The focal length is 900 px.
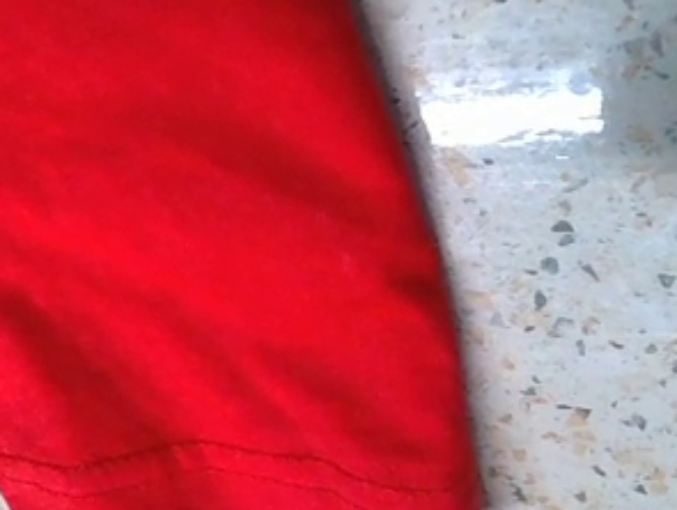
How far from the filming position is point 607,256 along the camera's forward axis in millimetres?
130

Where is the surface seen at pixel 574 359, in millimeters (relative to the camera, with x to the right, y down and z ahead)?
(35, 16, 142)

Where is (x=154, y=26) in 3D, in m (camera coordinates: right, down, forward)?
(-0.027, -0.033, 0.128)

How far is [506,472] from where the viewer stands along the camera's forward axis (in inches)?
6.37

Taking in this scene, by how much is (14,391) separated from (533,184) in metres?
0.111

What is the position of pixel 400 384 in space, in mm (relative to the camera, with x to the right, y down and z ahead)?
(10, 21, 150)

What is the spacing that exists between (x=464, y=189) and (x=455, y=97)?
0.046ft

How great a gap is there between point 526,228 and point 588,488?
52mm

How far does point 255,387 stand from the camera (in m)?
0.162

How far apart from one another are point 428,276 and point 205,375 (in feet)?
0.166

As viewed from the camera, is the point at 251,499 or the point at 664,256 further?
the point at 251,499

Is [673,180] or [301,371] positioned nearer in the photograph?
[673,180]

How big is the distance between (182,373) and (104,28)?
0.067 m

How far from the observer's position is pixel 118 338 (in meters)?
0.167

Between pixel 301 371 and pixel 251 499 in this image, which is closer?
pixel 301 371

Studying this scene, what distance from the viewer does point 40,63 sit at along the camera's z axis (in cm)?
13.7

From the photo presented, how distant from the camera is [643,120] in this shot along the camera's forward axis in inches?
4.62

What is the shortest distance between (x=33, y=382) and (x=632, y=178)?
0.117 metres

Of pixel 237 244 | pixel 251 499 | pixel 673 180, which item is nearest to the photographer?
pixel 673 180

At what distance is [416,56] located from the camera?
12.2cm

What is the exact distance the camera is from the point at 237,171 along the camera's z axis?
0.137 m

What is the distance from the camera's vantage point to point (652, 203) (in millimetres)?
123

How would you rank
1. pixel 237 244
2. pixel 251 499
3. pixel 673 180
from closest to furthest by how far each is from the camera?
pixel 673 180
pixel 237 244
pixel 251 499
